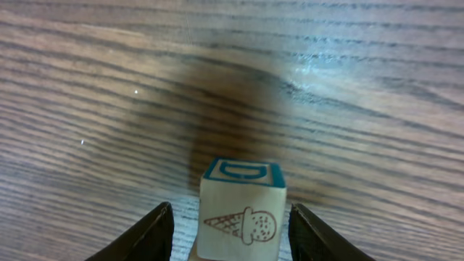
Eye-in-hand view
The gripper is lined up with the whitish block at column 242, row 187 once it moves 0.4 cm right and 2.1 cm up.
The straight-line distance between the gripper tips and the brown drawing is 1.8 cm.
